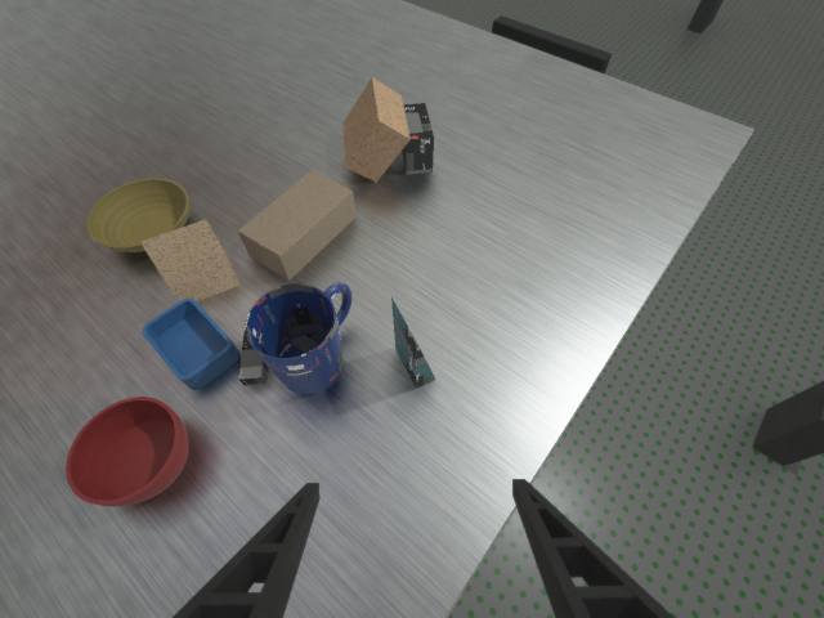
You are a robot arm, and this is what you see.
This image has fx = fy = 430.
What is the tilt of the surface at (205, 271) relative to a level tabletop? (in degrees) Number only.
68
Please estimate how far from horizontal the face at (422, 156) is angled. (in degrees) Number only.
90
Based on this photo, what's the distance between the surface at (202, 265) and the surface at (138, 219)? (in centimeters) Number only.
15.8
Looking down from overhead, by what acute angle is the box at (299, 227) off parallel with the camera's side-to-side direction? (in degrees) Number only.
55
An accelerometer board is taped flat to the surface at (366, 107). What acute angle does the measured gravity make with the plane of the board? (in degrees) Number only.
37
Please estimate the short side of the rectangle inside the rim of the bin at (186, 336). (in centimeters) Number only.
5.0
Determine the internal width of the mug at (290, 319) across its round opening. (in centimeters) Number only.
7.3
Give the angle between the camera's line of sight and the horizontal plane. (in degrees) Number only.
57
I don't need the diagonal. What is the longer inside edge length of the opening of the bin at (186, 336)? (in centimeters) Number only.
7.7
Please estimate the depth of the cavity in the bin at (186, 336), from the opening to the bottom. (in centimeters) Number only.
2.0
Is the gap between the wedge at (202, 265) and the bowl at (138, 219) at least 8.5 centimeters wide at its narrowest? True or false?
False
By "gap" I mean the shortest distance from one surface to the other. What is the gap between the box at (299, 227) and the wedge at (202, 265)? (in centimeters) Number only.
2.2
